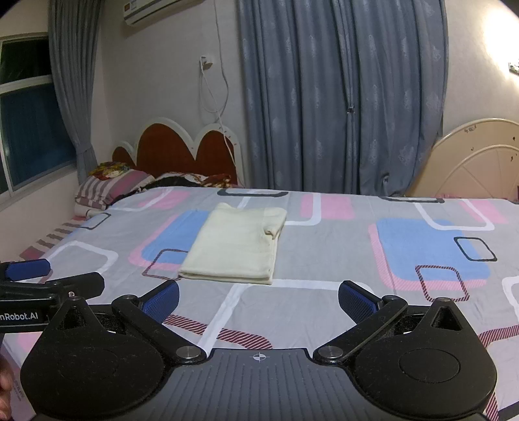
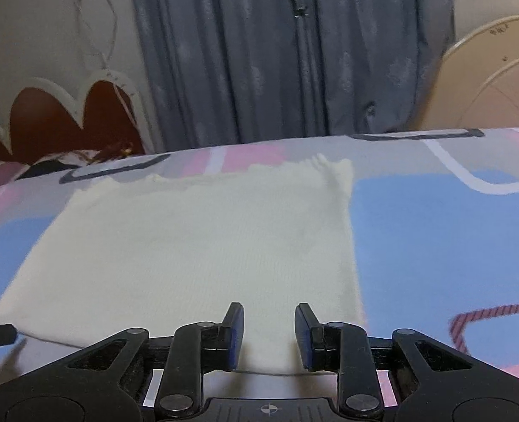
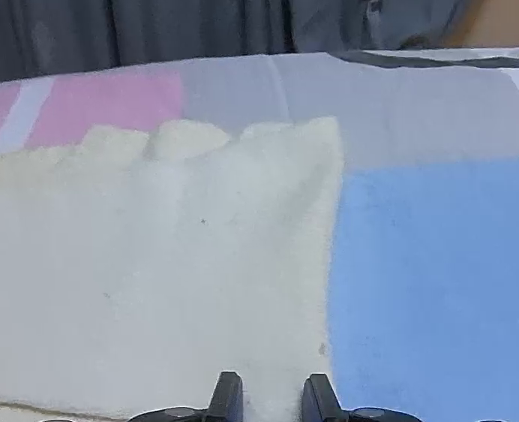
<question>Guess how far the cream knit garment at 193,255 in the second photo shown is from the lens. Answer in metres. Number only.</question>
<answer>0.291</answer>
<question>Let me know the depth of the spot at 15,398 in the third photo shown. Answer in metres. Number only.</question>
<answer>0.164</answer>
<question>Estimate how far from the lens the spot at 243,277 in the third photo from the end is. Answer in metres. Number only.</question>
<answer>0.416</answer>
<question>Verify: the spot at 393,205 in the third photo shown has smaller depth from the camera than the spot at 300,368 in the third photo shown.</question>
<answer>No</answer>
